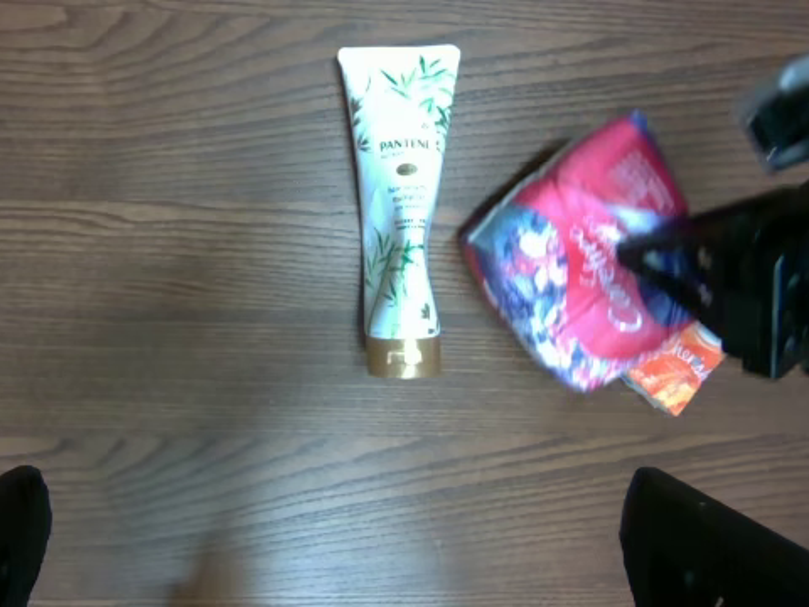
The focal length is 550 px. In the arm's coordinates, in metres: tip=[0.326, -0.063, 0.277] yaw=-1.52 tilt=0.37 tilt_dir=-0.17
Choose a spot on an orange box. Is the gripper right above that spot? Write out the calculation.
Orange box: pixel (669, 376)
Where the gripper would land: (286, 315)
Offset right in the picture ≈ 0.253 m
Offset up in the picture ≈ -0.035 m
Picture right, in the arm's axes = (cos(yaw), sin(yaw)) = (cos(-1.52), sin(-1.52)) = (0.051, -0.999)
Picture up, in the arm's axes = (-sin(yaw), cos(yaw)) = (0.999, 0.051)
Move = offset right · picture right + offset up · picture up = 0.253 · (0.051, -0.999) + (-0.035) · (0.999, 0.051) = (-0.022, -0.255) m
Target = tip + move = (0.326, -0.063) + (-0.022, -0.255) = (0.304, -0.318) m
Length of the move = √((-0.022)² + (-0.255)²) = 0.256 m
Lined up (within 0.02 m)? 0.256 ≥ 0.02, so no
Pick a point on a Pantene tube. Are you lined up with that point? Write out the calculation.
Pantene tube: pixel (400, 78)
Where the gripper would land: (286, 315)
Offset right in the picture ≈ 0.069 m
Offset up in the picture ≈ 0.154 m
Picture right, in the arm's axes = (cos(yaw), sin(yaw)) = (cos(-1.52), sin(-1.52)) = (0.051, -0.999)
Picture up, in the arm's axes = (-sin(yaw), cos(yaw)) = (0.999, 0.051)
Move = offset right · picture right + offset up · picture up = 0.069 · (0.051, -0.999) + 0.154 · (0.999, 0.051) = (0.157, -0.061) m
Target = tip + move = (0.326, -0.063) + (0.157, -0.061) = (0.483, -0.124) m
Length of the move = √(0.157² + (-0.061)²) = 0.168 m
Lined up (within 0.02 m)? 0.168 ≥ 0.02, so no
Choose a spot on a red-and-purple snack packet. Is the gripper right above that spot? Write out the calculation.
Red-and-purple snack packet: pixel (590, 319)
Where the gripper would land: (286, 315)
Offset right in the picture ≈ 0.181 m
Offset up in the picture ≈ 0.006 m
Picture right, in the arm's axes = (cos(yaw), sin(yaw)) = (cos(-1.52), sin(-1.52)) = (0.051, -0.999)
Picture up, in the arm's axes = (-sin(yaw), cos(yaw)) = (0.999, 0.051)
Move = offset right · picture right + offset up · picture up = 0.181 · (0.051, -0.999) + 0.006 · (0.999, 0.051) = (0.015, -0.181) m
Target = tip + move = (0.326, -0.063) + (0.015, -0.181) = (0.341, -0.244) m
Length of the move = √(0.015² + (-0.181)²) = 0.182 m
Lined up (within 0.02 m)? 0.182 ≥ 0.02, so no
